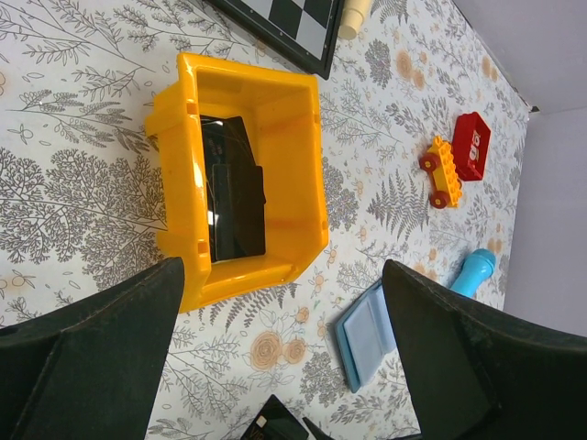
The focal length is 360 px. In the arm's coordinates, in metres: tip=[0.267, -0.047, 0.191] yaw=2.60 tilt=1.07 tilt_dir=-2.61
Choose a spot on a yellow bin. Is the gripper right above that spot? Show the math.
Yellow bin: at (293, 229)
Where the gripper would land: (137, 245)
Gap right in the picture ≈ 0.122 m
Gap up in the picture ≈ 0.013 m
Picture right, in the arm's axes = (cos(yaw), sin(yaw)) = (cos(2.60), sin(2.60)) = (-0.857, 0.516)
Picture up, in the arm's axes = (-sin(yaw), cos(yaw)) = (-0.516, -0.857)
Move = gap right × picture right + gap up × picture up = 0.122 × (-0.857, 0.516) + 0.013 × (-0.516, -0.857) = (-0.111, 0.052) m
Target = tip + move = (0.267, -0.047) + (-0.111, 0.052) = (0.156, 0.005) m
Distance to move = √((-0.111)² + 0.052²) = 0.123 m
Lined up (within 0.02 m)? 0.123 ≥ 0.02, so no
